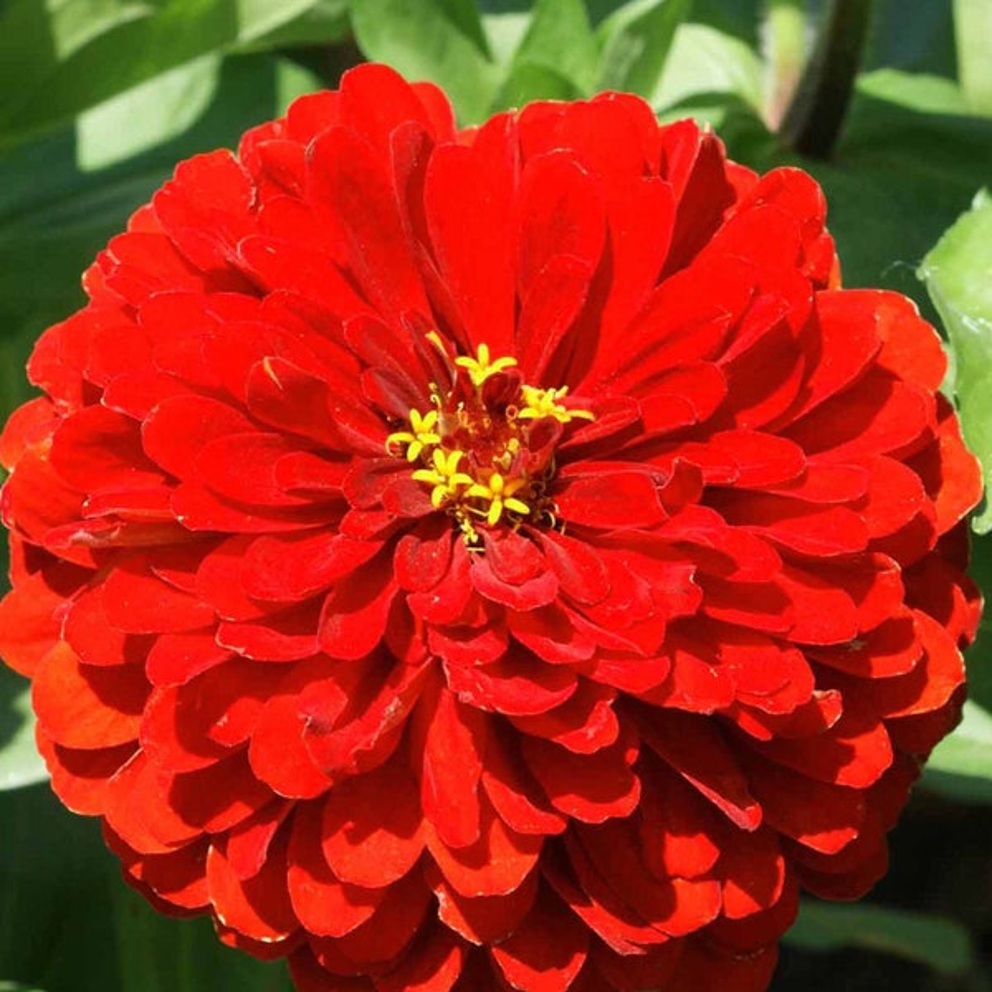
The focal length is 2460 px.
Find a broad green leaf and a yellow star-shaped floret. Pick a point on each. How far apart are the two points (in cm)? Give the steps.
Broad green leaf: pixel (969, 326), depth ≈ 27.4 cm
Yellow star-shaped floret: pixel (549, 405), depth ≈ 25.7 cm
Gap across the image ≈ 4.8 cm
Depth gap = 27.4 - 25.7 = 1.7 cm
Total distance = sqrt(gap across the image^2 + depth gap^2) = sqrt(4.8^2 + 1.7^2) = 5.1 cm
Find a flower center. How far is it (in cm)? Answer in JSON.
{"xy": [486, 442], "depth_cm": 26.2}
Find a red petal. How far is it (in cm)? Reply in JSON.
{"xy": [366, 219], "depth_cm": 25.3}
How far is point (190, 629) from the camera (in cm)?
24.1
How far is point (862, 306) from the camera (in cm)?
25.6
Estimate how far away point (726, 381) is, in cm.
24.6
